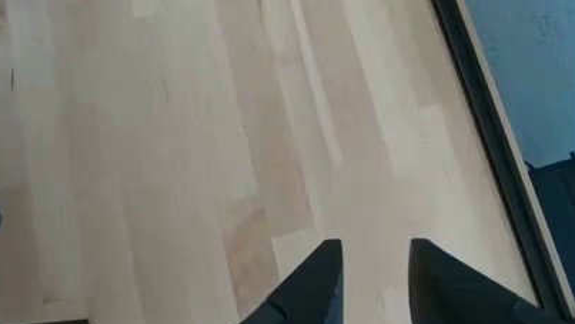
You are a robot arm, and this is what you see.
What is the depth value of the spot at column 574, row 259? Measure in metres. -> Roughly 0.753 metres.
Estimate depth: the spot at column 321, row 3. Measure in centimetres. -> Roughly 53.9 centimetres.
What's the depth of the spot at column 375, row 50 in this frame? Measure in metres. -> Roughly 0.517 metres.
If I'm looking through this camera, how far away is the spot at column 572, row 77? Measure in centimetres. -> Roughly 136.1 centimetres.
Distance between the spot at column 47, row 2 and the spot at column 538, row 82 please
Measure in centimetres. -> Roughly 132.2 centimetres.
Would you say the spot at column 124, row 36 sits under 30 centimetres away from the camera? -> No.
